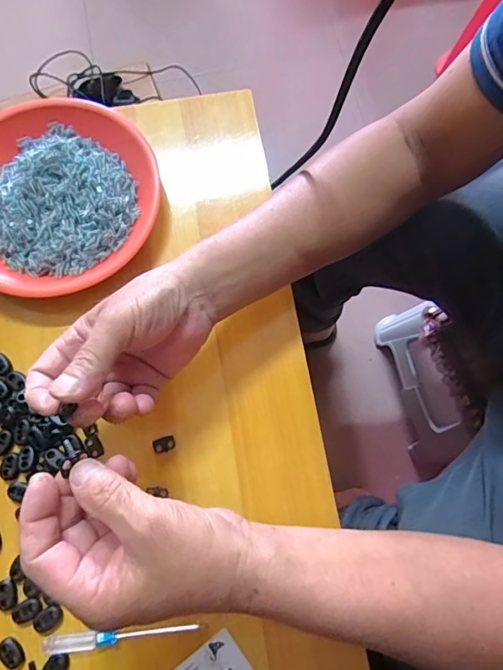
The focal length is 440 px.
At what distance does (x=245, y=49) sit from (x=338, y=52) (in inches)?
25.78

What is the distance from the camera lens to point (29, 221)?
0.40 metres

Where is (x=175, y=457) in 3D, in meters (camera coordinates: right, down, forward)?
(-0.063, 0.102, 0.372)

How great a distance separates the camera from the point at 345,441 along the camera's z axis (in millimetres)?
857

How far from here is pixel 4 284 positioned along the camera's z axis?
0.38 m

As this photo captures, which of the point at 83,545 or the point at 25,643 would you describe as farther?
the point at 25,643

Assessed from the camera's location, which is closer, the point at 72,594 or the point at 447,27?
the point at 72,594

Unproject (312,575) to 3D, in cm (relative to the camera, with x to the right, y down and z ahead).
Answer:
(3.5, 13.9, 25.7)

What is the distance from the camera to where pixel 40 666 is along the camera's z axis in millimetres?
331

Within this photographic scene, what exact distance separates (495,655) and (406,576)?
0.06m

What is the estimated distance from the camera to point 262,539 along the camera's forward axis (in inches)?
10.25

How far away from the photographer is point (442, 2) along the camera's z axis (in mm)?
1261

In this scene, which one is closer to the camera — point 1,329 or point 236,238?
point 236,238

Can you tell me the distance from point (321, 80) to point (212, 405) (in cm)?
100.8

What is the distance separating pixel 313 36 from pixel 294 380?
43.89 inches

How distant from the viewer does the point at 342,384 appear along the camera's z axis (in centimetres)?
88.6

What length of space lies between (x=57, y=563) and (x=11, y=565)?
0.15 meters

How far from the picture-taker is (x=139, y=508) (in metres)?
0.23

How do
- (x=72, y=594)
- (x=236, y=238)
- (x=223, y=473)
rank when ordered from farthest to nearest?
(x=223, y=473) > (x=236, y=238) > (x=72, y=594)

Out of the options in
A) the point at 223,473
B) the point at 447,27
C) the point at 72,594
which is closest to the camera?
the point at 72,594

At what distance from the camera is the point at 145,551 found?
226 mm

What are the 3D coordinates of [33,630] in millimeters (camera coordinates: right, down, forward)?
(-165, 225, 337)

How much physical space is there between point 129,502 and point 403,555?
0.588 feet
